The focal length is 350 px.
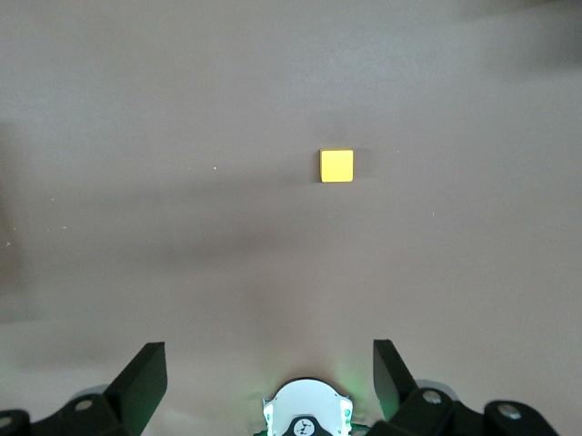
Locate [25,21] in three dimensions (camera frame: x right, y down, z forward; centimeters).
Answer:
(-42.4, -31.5, 55.5)

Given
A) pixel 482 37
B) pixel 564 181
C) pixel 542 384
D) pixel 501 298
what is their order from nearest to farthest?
pixel 482 37 → pixel 564 181 → pixel 501 298 → pixel 542 384

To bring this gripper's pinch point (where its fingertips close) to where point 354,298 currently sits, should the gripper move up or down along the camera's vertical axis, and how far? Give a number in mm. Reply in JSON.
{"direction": "down", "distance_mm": 91}

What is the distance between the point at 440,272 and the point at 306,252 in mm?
252

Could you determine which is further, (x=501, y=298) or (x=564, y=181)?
(x=501, y=298)

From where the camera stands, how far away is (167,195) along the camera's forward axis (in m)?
0.63

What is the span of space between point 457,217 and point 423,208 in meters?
0.06

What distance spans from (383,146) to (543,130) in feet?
0.85

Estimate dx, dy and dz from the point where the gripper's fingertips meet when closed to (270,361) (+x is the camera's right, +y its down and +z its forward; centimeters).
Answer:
(-3.6, 23.4, 55.8)

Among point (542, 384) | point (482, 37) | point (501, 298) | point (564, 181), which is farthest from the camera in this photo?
point (542, 384)

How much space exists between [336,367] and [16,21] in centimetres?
83.0

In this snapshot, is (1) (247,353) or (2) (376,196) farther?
(1) (247,353)

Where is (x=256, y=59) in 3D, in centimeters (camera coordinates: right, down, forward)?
(-5.8, -25.5, 55.7)

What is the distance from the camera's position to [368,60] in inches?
21.65

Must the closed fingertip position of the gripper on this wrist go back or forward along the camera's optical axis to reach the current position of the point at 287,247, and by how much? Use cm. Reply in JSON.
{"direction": "forward", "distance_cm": 48.4}

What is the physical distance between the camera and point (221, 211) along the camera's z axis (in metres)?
0.63

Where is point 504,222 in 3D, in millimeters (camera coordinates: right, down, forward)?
(372, 6, 616)

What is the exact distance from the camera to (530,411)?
0.313ft

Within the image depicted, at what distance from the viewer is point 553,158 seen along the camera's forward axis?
1.902 ft

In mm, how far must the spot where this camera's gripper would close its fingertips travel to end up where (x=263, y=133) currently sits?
475

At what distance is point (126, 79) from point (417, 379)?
2.574ft

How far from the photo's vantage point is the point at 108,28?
553 mm

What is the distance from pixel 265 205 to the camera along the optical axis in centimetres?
62.7

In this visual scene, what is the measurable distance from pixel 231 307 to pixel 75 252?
0.32 m

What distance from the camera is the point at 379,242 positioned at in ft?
2.09

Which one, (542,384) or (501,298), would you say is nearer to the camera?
(501,298)

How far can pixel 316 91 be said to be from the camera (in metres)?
0.57
